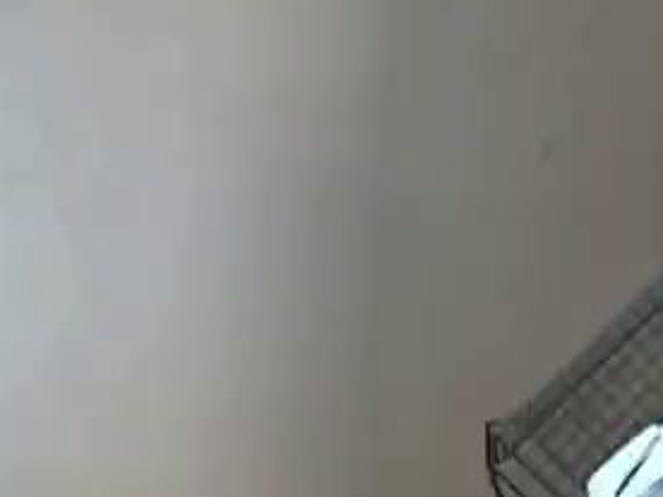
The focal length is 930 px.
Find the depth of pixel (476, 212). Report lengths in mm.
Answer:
approx. 573 millimeters
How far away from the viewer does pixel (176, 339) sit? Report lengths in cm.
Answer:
approx. 62.1 centimeters
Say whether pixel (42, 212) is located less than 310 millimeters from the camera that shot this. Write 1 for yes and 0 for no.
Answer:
0
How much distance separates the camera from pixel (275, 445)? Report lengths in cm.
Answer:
approx. 62.3 centimeters
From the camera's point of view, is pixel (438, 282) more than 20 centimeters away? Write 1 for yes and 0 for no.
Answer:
1
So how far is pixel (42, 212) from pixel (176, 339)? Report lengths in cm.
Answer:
approx. 11.7 centimeters
